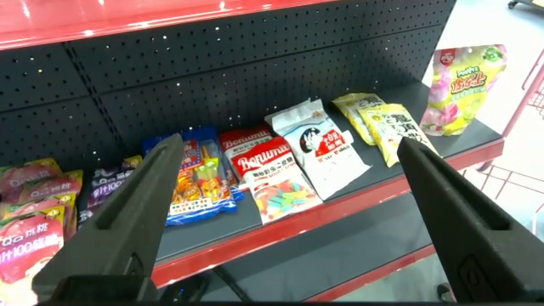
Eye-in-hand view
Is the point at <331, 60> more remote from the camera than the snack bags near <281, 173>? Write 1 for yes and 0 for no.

1

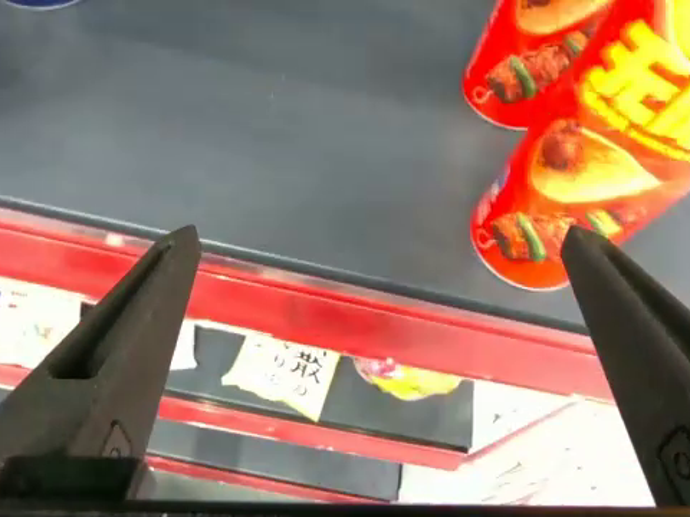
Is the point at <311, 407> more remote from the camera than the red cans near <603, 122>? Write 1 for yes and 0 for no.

1

